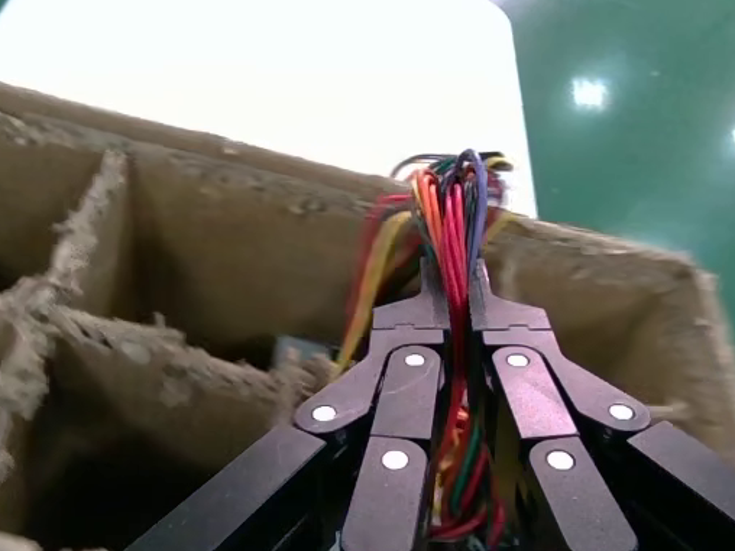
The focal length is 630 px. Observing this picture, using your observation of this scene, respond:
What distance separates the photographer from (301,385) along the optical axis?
0.770 ft

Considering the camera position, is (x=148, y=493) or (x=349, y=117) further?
(x=349, y=117)

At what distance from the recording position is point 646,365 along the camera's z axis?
30.5 cm

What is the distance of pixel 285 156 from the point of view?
0.274 metres

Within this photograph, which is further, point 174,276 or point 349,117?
point 349,117

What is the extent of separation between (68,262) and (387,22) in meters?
0.685

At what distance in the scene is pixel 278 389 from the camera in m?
0.233

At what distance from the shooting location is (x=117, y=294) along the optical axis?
29.7cm

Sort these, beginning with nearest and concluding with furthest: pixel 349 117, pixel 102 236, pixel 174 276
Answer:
1. pixel 102 236
2. pixel 174 276
3. pixel 349 117

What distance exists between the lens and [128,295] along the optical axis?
31.7cm

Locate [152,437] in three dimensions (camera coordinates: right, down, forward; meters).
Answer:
(-0.094, 0.071, 0.284)

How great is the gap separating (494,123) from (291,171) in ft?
1.786

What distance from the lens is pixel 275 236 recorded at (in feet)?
0.987

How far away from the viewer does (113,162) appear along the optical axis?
0.261m

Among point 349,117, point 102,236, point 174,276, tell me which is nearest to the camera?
point 102,236

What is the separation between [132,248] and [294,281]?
7.8 centimetres

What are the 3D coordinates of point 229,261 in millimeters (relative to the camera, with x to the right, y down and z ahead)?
(-68, -7, 317)

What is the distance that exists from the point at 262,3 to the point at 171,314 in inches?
21.42

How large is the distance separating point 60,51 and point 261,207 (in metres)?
0.475

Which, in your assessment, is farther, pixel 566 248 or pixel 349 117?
pixel 349 117

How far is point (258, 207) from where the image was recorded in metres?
0.287

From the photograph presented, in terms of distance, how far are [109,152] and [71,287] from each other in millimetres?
63

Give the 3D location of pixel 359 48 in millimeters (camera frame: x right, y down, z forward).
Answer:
(-9, -279, 775)
